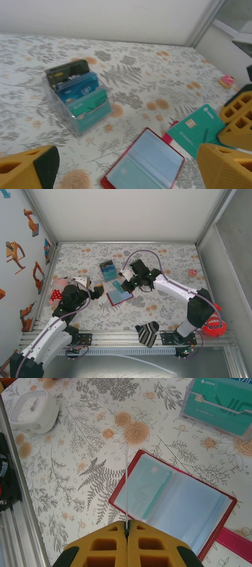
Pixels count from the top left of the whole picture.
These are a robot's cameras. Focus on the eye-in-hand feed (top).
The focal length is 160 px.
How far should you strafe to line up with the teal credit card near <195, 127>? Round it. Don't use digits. Right: eight centimetres
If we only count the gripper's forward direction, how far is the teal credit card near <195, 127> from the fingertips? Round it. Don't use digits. Seven centimetres
